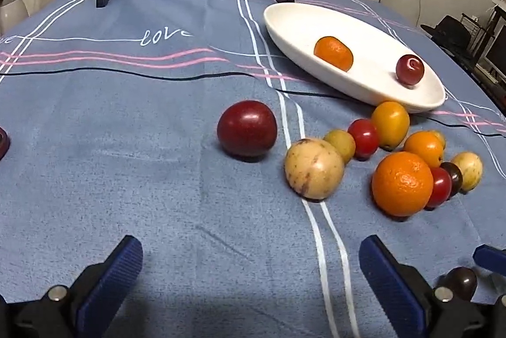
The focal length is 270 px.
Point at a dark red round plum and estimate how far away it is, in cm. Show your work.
Pixel: (246, 128)
Opposite edges: (216, 129), (277, 129)
Apparent size = 277 - 216 = 61 px
Real size ≈ 3.9 cm
Depth = focal length × real size / apparent size = 270 × 3.9 / 61 = 17.3 cm
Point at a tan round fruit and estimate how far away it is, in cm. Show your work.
Pixel: (314, 168)
Opposite edges: (286, 155), (340, 182)
Apparent size = √((340 - 286)² + (182 - 155)²) = 60 px
Real size ≈ 3.8 cm
Depth = focal length × real size / apparent size = 270 × 3.8 / 60 = 17.1 cm
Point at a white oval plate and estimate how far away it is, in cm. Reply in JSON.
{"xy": [294, 22], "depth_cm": 34.5}
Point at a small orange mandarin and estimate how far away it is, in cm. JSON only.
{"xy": [333, 53], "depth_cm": 24.8}
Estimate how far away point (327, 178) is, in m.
0.16
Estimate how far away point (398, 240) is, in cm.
15.7
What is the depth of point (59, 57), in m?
0.22
